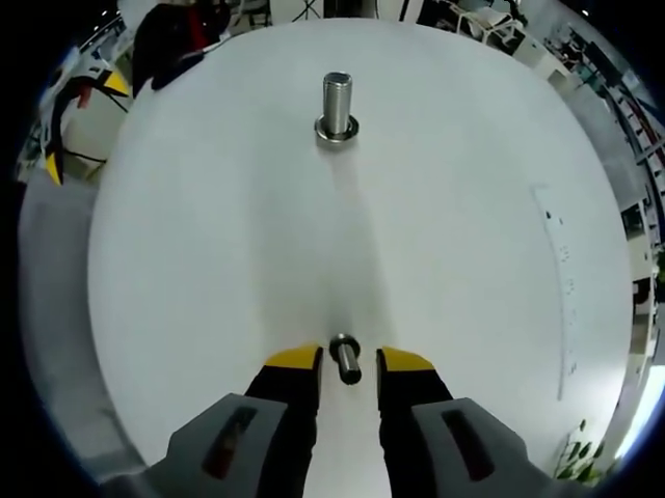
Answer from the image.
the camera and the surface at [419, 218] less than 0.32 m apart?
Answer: Yes
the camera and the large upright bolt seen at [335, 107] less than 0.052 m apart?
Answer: No
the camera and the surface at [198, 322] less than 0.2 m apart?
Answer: Yes
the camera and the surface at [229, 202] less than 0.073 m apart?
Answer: No
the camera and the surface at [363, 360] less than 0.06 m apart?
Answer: No
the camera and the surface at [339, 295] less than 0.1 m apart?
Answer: No
